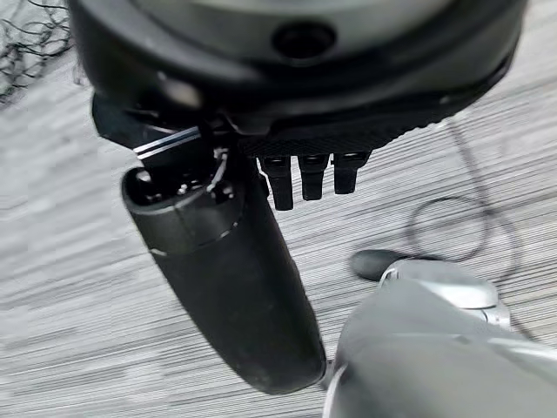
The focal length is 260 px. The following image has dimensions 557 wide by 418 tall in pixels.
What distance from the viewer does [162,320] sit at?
2.279 feet

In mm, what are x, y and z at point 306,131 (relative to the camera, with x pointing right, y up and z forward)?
(7, 20, 60)

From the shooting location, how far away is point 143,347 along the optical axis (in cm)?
70.2

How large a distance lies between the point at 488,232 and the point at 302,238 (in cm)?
37.8

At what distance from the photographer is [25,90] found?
929 millimetres

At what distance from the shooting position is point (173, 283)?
68mm

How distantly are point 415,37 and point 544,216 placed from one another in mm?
689

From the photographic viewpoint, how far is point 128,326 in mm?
716

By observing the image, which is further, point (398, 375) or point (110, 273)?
point (110, 273)

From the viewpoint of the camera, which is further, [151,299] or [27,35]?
[27,35]

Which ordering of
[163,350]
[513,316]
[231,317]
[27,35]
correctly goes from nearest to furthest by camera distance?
[231,317], [513,316], [163,350], [27,35]

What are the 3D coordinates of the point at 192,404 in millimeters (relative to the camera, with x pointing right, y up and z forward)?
(-214, -472, 660)

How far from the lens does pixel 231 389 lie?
0.638 m

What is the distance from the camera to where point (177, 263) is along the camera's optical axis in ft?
0.209

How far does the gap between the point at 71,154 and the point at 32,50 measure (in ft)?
1.613

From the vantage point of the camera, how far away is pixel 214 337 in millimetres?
77

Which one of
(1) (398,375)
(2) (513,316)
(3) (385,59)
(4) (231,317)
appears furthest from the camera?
(2) (513,316)

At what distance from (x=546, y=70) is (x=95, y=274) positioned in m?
1.194

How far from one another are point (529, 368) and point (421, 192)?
0.479 meters

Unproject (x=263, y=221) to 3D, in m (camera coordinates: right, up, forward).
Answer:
(-0.004, -0.001, 0.072)

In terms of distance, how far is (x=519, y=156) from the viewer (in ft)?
1.744

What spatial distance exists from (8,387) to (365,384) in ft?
4.065

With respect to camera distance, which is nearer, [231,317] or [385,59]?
[385,59]
